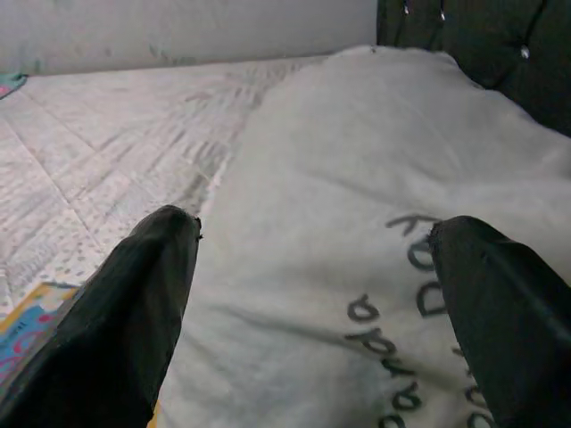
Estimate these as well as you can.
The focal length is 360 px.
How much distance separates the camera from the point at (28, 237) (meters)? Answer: 0.483 meters
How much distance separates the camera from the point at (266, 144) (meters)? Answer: 0.324 meters
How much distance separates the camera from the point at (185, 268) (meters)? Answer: 0.090 meters
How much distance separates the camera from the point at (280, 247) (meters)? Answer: 0.221 meters
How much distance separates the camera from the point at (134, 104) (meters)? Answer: 0.997 meters
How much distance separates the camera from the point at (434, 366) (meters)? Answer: 0.176 meters
